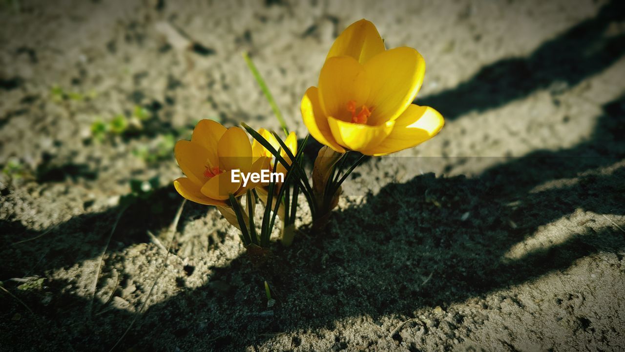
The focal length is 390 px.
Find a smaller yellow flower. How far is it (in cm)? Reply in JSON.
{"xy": [215, 164], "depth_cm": 12.9}
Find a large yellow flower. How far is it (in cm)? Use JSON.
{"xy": [369, 96], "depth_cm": 12.8}
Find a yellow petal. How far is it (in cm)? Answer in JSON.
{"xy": [410, 130], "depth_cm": 12.0}
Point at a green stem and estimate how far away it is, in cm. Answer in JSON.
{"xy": [266, 92], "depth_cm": 17.0}
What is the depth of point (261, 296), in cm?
15.8
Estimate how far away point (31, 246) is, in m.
0.165
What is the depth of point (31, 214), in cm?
17.7
